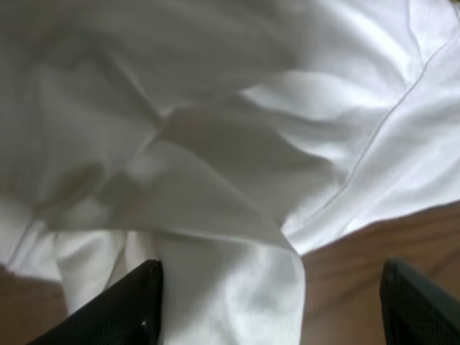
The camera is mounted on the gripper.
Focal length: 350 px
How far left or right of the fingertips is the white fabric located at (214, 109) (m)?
0.019 metres to the left, approximately.
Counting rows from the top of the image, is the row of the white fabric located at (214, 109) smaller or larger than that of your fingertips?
The row number is smaller for the white fabric located at (214, 109).
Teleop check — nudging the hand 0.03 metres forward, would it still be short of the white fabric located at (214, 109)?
Yes
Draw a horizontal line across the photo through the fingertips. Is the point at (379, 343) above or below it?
The point at (379, 343) appears below the fingertips in the photo.
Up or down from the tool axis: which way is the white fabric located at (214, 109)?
You'd move up.
